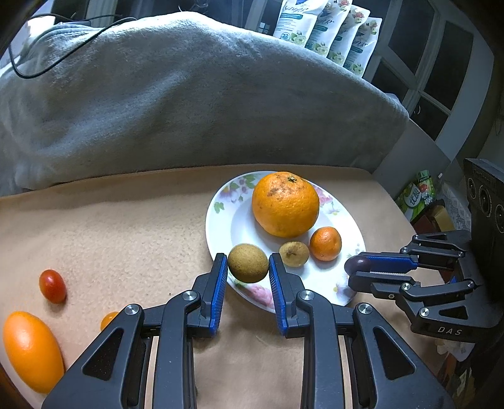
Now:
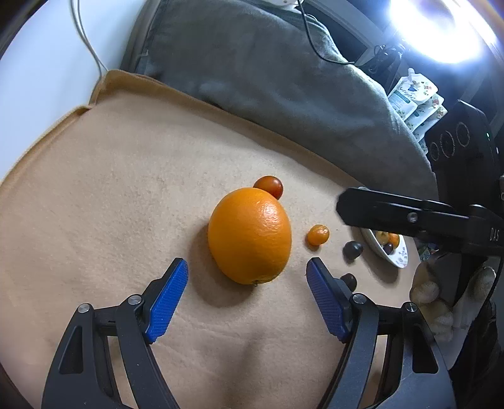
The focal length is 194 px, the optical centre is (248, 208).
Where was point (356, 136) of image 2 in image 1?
[169, 111]
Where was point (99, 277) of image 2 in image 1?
out of view
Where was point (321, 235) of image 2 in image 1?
hidden
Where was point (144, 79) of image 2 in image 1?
out of view
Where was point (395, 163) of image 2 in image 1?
[292, 107]
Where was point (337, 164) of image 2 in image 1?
[180, 164]
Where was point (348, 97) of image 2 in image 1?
[120, 71]
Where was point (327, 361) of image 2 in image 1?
out of view
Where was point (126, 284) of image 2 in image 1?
out of view
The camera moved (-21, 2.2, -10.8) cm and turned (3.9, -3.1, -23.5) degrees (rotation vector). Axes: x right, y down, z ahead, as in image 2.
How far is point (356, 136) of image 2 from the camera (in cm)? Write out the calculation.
In image 1: (169, 111)
Lens distortion: too large to triangulate
Estimated depth: about 27.5 cm
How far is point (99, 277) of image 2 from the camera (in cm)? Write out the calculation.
In image 1: out of view, so can't triangulate
Estimated depth: about 9.4 cm
